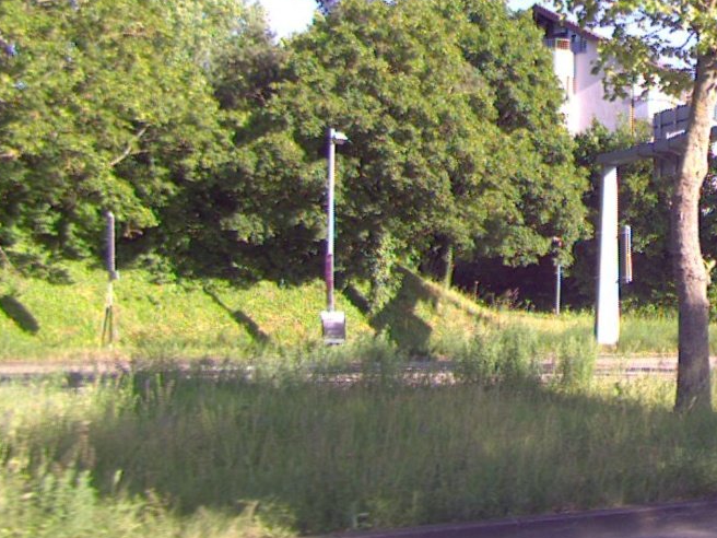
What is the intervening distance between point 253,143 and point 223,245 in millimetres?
6185

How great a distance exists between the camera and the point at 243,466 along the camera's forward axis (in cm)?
770

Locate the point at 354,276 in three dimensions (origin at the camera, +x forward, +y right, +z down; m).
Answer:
(37.61, -0.03, 0.25)

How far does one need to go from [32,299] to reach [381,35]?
12.6 meters

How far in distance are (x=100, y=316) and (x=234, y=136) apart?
689 cm

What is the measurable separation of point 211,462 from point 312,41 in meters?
29.3

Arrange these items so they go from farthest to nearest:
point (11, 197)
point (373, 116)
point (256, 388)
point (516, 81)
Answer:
point (516, 81) > point (11, 197) > point (373, 116) > point (256, 388)

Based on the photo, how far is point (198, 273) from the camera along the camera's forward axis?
3593cm

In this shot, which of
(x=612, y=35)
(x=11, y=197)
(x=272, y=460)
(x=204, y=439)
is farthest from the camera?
(x=11, y=197)

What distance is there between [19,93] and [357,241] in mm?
12544

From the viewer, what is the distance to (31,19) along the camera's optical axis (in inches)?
1260

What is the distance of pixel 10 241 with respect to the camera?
3583 cm

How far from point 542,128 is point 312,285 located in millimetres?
12149

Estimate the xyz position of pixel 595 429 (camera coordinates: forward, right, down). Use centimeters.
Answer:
(778, 172, 114)

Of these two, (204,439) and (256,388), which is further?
(256,388)

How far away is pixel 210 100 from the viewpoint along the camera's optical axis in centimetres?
3347

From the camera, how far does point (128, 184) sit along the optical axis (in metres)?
32.5

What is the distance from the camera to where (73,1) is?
105ft

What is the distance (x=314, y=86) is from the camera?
33.0 metres

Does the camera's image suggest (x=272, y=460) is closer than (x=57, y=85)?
Yes

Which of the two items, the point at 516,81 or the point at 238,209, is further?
the point at 516,81

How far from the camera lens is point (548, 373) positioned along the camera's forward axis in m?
12.8

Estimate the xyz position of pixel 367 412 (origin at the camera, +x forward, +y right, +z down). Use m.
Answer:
(9.43, 0.10, 1.17)
